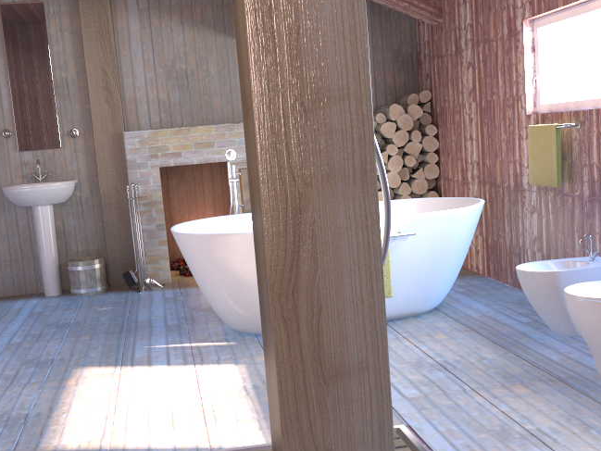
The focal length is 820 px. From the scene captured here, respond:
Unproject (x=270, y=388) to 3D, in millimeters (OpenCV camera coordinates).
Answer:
(-71, 390, 1951)

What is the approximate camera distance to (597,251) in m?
4.35

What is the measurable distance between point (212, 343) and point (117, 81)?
2.99m

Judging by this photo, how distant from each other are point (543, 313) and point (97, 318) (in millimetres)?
3058

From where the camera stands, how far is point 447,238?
15.9 feet

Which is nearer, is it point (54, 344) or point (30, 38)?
point (54, 344)

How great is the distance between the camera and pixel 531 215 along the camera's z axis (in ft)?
17.5

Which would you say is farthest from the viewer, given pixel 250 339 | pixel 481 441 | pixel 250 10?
pixel 250 339

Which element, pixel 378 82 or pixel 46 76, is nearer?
pixel 46 76

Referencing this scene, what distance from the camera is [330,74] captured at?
1750 millimetres

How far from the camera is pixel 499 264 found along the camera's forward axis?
5925 mm

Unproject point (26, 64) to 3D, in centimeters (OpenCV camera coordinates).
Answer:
(-226, -133, 678)

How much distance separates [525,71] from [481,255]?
1575 mm

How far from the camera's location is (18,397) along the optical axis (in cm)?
398

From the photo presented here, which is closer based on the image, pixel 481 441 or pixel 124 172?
pixel 481 441

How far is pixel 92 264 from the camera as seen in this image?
6670 millimetres

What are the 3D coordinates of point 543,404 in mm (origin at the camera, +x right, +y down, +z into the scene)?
(985, 727, 3331)

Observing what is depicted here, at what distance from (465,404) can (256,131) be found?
2.06 metres

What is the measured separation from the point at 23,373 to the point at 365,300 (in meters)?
3.15

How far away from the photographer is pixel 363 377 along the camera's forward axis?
6.00 feet

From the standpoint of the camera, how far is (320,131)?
1759 mm

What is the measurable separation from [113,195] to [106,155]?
0.35 m

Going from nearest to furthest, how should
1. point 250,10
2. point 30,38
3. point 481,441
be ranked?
1. point 250,10
2. point 481,441
3. point 30,38
